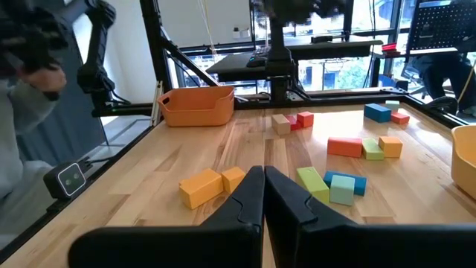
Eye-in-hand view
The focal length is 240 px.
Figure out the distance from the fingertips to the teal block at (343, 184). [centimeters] 26.2
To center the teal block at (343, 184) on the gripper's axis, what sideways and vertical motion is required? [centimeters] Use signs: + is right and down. [+12.7, +12.6]
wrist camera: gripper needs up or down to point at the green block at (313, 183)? down
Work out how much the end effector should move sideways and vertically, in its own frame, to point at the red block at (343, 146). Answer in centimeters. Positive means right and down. [+17.8, +12.4]
